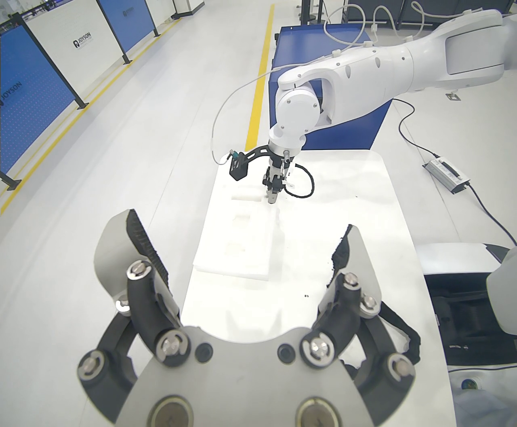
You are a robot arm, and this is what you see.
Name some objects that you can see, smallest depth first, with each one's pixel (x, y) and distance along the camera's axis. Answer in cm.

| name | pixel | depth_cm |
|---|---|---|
| black strap | [413, 354] | 36.1 |
| blue partition panel | [296, 44] | 81.5 |
| silver power adapter | [451, 177] | 121.0 |
| white partition panel | [76, 35] | 237.6 |
| blue partition panel | [131, 20] | 328.0 |

